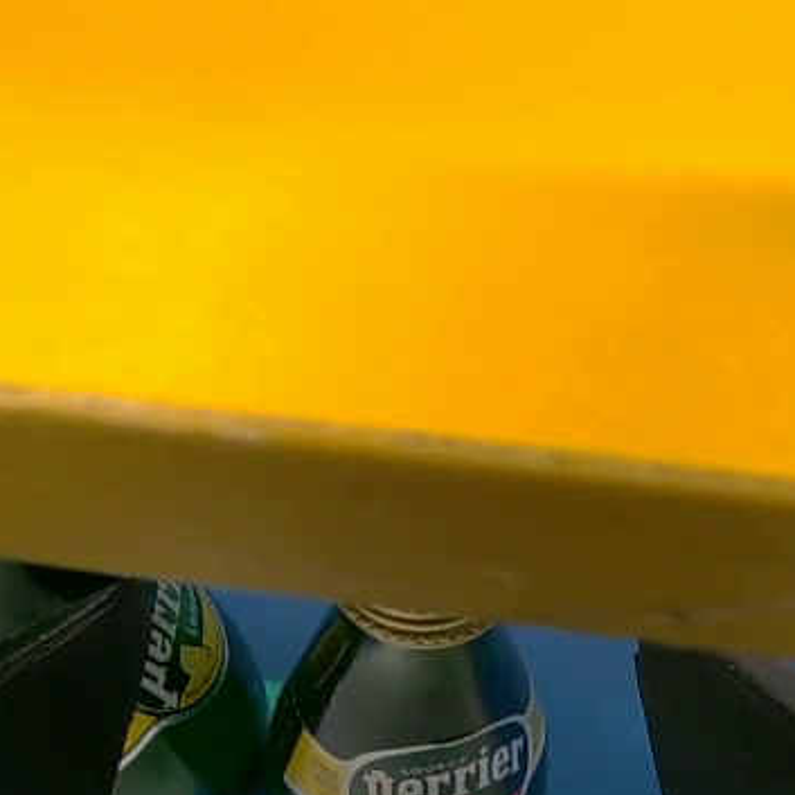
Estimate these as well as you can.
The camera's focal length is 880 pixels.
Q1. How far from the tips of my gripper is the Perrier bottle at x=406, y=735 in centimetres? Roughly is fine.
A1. roughly 2 centimeters

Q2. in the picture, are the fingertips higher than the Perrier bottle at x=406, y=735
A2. yes

